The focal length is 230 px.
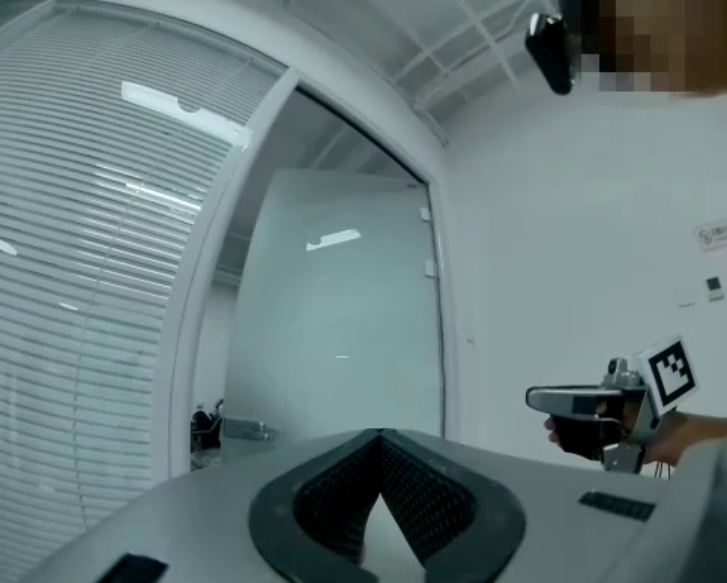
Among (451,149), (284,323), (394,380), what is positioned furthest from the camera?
(451,149)

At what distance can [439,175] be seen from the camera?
1.443 m

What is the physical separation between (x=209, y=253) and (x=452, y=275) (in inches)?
41.56

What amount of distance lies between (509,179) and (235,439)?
1.753 meters

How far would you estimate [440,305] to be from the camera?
1044 millimetres

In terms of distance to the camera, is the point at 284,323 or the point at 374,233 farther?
the point at 374,233

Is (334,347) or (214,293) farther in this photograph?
(334,347)

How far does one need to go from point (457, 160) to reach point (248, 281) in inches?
70.06

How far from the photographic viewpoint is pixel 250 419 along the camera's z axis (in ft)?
1.352

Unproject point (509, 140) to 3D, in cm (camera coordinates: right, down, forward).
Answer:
(98.0, -107.0, 127.4)

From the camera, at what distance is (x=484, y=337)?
1063 millimetres

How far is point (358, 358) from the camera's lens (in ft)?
2.158

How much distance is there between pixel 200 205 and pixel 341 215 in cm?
44.8

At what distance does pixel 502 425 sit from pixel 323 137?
1472 millimetres

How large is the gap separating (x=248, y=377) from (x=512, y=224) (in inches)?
55.18

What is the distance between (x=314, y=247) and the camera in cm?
66.4

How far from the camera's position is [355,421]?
0.584 meters

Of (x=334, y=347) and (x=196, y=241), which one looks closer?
(x=196, y=241)

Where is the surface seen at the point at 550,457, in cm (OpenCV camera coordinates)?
(79.5, 67.6, 62.8)

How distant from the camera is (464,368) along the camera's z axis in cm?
98.4

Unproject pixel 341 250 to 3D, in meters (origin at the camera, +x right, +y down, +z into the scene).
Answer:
(-0.070, -0.134, 0.731)

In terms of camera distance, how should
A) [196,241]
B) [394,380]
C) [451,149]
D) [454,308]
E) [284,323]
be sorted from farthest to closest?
[451,149] → [454,308] → [394,380] → [284,323] → [196,241]

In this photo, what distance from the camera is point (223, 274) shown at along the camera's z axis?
18.19 inches
